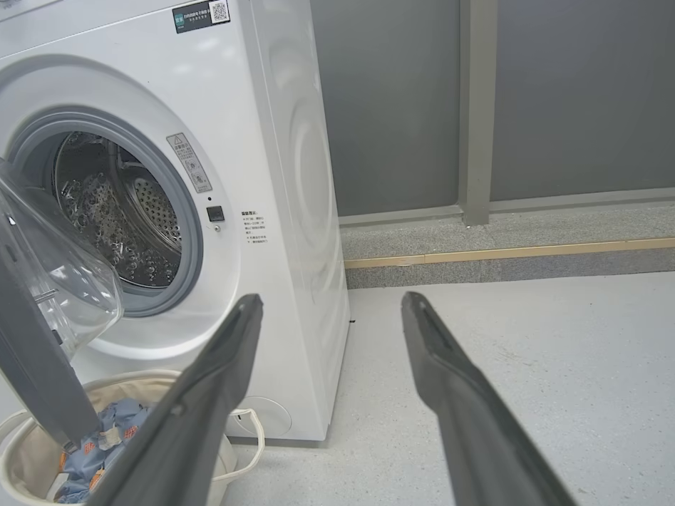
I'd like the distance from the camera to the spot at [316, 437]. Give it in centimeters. about 64.7 centimeters
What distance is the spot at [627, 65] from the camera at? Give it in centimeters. about 111.6 centimeters
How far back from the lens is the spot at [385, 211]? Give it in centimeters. about 143.5 centimeters
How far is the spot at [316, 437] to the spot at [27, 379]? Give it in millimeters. about 504 millimeters
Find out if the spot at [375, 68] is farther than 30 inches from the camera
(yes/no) yes
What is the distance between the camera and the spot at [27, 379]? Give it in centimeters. about 25.3 centimeters
